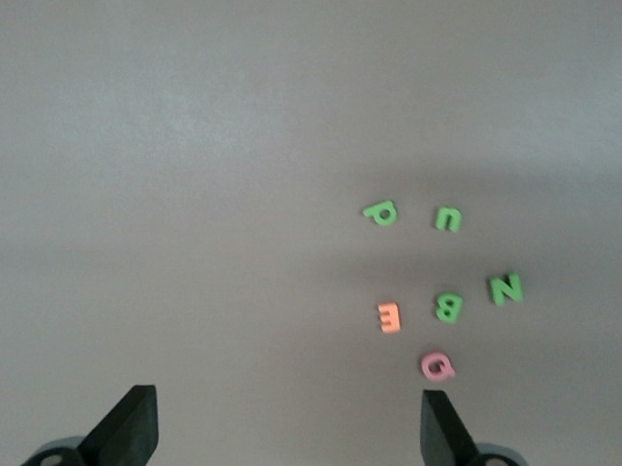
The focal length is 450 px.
Q1. Would you say the small green letter at (506, 285) is left or right of the gripper?
A1. The small green letter at (506, 285) lies to the gripper's right.

Q2. Would the hand remain short of the small green letter at (506, 285) following a 0.6 m forward move along its axis?
A2. no

